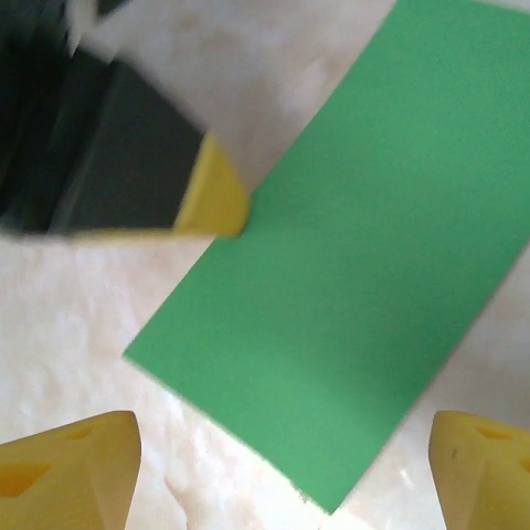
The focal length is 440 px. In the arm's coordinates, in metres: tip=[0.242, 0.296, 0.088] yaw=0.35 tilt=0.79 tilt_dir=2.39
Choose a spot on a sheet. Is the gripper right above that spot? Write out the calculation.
Sheet: at (393, 254)
Spot straight below the gripper: (370, 408)
Offset right in the picture ≈ 0.013 m
Offset up in the picture ≈ 0.058 m
Picture right, in the arm's axes = (cos(yaw), sin(yaw)) = (cos(0.35), sin(0.35)) = (0.939, 0.343)
Picture up, in the arm's axes = (-sin(yaw), cos(yaw)) = (-0.343, 0.939)
Move = offset right × picture right + offset up × picture up = 0.013 × (0.939, 0.343) + 0.058 × (-0.343, 0.939) = (-0.008, 0.059) m
Target = tip + move = (0.242, 0.296) + (-0.008, 0.059) = (0.234, 0.355) m
Length of the move = √((-0.008)² + 0.059²) = 0.060 m
Lined up (within 0.02 m)? 0.060 ≥ 0.02, so no
